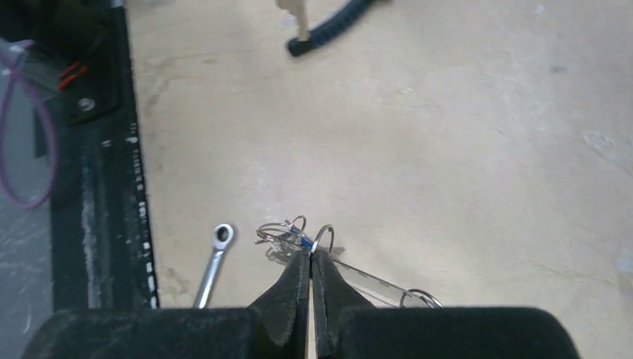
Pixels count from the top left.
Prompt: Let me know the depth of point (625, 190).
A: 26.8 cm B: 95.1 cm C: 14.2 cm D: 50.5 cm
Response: A

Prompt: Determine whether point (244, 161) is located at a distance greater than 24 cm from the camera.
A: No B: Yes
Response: B

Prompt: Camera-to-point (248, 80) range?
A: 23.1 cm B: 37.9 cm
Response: B

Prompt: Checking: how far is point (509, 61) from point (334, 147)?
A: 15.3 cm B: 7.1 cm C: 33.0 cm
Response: A

